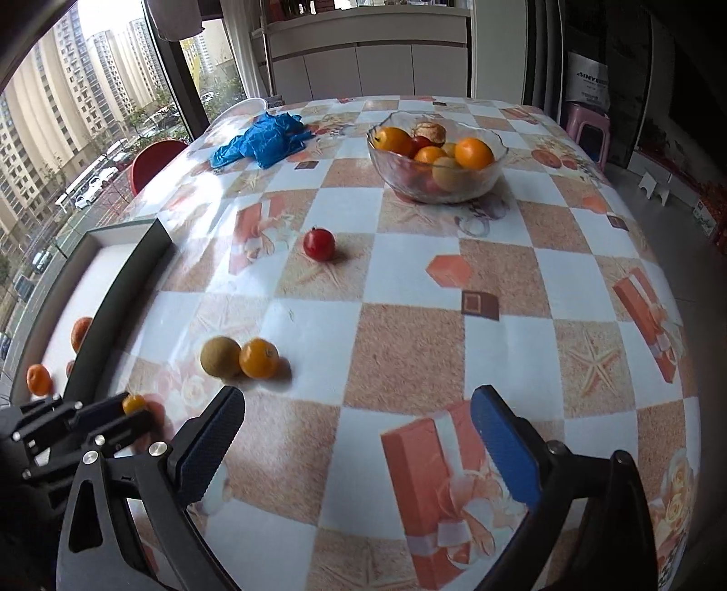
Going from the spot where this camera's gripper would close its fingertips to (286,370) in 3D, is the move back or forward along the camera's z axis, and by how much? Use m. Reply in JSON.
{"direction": "forward", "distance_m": 0.026}

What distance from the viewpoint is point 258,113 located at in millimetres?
476

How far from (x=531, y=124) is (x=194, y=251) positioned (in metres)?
0.52

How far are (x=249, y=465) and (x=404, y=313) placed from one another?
126 mm

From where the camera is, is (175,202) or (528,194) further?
(175,202)

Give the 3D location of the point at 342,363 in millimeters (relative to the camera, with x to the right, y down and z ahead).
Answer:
(-8, 29, 154)

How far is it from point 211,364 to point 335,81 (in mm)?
1605

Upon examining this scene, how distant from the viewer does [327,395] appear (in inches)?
5.69

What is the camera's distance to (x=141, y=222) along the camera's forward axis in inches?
9.17

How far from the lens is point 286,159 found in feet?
1.00

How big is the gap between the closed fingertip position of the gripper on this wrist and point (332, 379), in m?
0.02

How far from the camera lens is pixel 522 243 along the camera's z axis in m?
0.19

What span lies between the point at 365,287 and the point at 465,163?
0.13 m

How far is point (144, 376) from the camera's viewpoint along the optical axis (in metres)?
0.16

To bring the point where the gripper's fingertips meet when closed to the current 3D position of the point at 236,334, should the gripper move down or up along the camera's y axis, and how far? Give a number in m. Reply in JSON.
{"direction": "up", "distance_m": 0.021}

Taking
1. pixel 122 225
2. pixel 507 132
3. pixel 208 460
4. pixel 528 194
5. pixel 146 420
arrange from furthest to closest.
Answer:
pixel 507 132
pixel 122 225
pixel 528 194
pixel 146 420
pixel 208 460

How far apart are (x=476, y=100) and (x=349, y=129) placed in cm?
29.5

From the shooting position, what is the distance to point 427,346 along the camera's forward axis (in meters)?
0.15

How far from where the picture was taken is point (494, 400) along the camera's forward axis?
9.3 centimetres

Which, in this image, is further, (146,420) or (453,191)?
(453,191)

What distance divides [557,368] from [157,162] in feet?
3.82

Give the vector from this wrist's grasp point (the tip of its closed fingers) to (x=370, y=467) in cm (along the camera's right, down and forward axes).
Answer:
(0.6, 3.9, -0.8)

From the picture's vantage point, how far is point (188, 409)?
147 mm

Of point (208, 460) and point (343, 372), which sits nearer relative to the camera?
point (208, 460)

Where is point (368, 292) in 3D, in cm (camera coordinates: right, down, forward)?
(0.8, -1.2, 17.8)

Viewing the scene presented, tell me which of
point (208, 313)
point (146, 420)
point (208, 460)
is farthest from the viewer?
point (208, 313)

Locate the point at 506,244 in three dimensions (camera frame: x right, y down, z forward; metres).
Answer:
(0.114, -0.051, 0.187)
